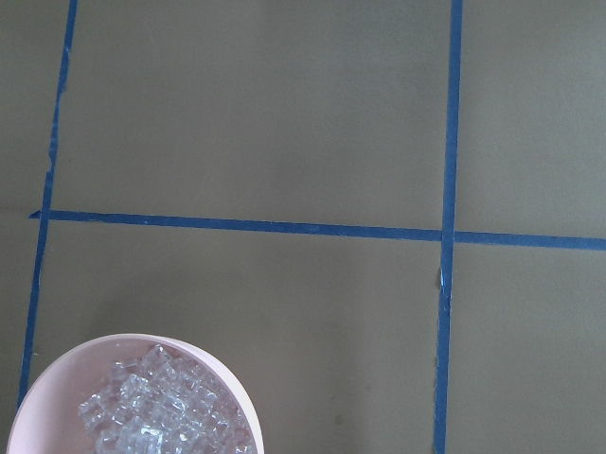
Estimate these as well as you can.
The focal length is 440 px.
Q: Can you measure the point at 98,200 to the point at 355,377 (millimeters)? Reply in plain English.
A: Going straight from the point at 98,200 to the point at 355,377 covers 310 mm.
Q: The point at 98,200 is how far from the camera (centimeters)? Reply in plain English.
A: The point at 98,200 appears at a camera distance of 45.0 cm.
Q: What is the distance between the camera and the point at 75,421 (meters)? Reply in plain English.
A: The estimated depth of the point at 75,421 from the camera is 0.386 m.
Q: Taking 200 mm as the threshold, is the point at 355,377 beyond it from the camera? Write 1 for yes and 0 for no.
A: 1
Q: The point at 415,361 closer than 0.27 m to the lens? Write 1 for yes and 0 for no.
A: 0
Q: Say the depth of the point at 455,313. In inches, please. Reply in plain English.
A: Along the camera's viewing axis, the point at 455,313 is 15.3 in out.
